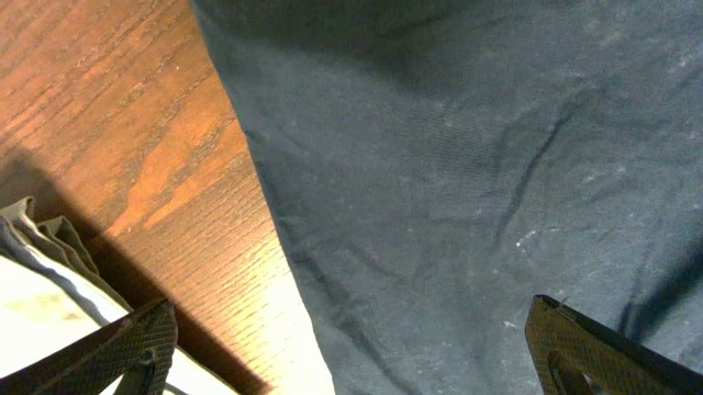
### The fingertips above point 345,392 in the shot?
Yes.

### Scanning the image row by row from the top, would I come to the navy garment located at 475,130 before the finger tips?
Yes.

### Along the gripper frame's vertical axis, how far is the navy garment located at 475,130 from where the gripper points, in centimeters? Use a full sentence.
For the arm to point straight at the navy garment located at 475,130, its up/down shift in the end effector's frame is 2.9 centimeters up.

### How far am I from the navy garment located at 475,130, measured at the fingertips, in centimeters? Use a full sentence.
The gap from the gripper tips to the navy garment located at 475,130 is around 11.6 centimeters.

